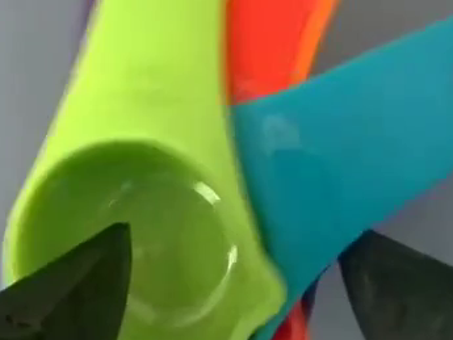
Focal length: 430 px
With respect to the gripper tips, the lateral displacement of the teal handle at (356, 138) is 0.03 m right.
